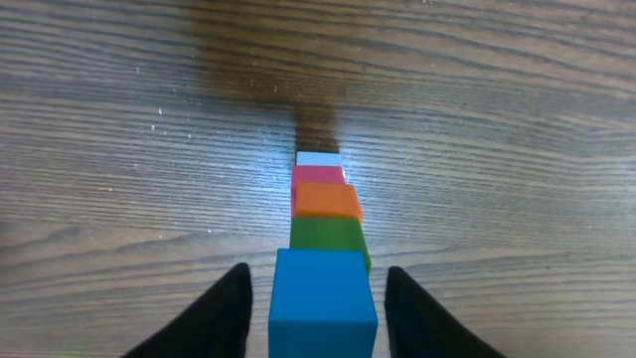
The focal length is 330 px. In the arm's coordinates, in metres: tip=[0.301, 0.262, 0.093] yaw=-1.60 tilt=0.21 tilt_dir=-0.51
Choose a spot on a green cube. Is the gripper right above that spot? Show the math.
Green cube: pixel (319, 233)
Where the gripper would land: (319, 278)
Offset right in the picture ~ 0.001 m
Offset up in the picture ~ 0.005 m
Picture right, in the arm's axes = (cos(yaw), sin(yaw)) = (cos(-1.60), sin(-1.60)) = (-0.029, -1.000)
Picture up, in the arm's axes = (-sin(yaw), cos(yaw)) = (1.000, -0.029)
Move = offset right * picture right + offset up * picture up = 0.001 * (-0.029, -1.000) + 0.005 * (1.000, -0.029) = (0.005, -0.001) m
New position = tip + move = (0.301, 0.262) + (0.005, -0.001) = (0.306, 0.261) m
Length of the move = sqrt(0.005**2 + (-0.001)**2) = 0.005 m
Lined up (within 0.02 m)? 0.005 < 0.02, so yes
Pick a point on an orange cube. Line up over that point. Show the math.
Orange cube: pixel (325, 199)
Where the gripper would land: (319, 278)
Offset right in the picture ~ 0.004 m
Offset up in the picture ~ 0.008 m
Picture right, in the arm's axes = (cos(yaw), sin(yaw)) = (cos(-1.60), sin(-1.60)) = (-0.029, -1.000)
Picture up, in the arm's axes = (-sin(yaw), cos(yaw)) = (1.000, -0.029)
Move = offset right * picture right + offset up * picture up = 0.004 * (-0.029, -1.000) + 0.008 * (1.000, -0.029) = (0.008, -0.004) m
New position = tip + move = (0.301, 0.262) + (0.008, -0.004) = (0.309, 0.258) m
Length of the move = sqrt(0.008**2 + (-0.004)**2) = 0.009 m
Lined up already (within 0.02 m)? 0.009 < 0.02, so yes
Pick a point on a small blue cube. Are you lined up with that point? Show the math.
Small blue cube: pixel (323, 317)
Where the gripper would land: (319, 278)
Offset right in the picture ~ 0.001 m
Offset up in the picture ~ 0.006 m (measured in the arm's xy plane; from this camera angle, the point appears below the landing spot)
Picture right, in the arm's axes = (cos(yaw), sin(yaw)) = (cos(-1.60), sin(-1.60)) = (-0.029, -1.000)
Picture up, in the arm's axes = (-sin(yaw), cos(yaw)) = (1.000, -0.029)
Move = offset right * picture right + offset up * picture up = 0.001 * (-0.029, -1.000) + 0.006 * (1.000, -0.029) = (0.006, -0.001) m
New position = tip + move = (0.301, 0.262) + (0.006, -0.001) = (0.307, 0.261) m
Length of the move = sqrt(0.006**2 + (-0.001)**2) = 0.006 m
Lined up (within 0.02 m)? 0.006 < 0.02, so yes
